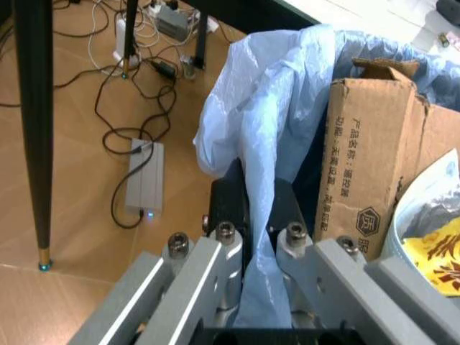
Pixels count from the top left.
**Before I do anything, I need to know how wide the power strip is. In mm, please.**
About 124 mm.

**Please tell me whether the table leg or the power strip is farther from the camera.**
the power strip

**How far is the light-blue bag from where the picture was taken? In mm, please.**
Depth: 105 mm.

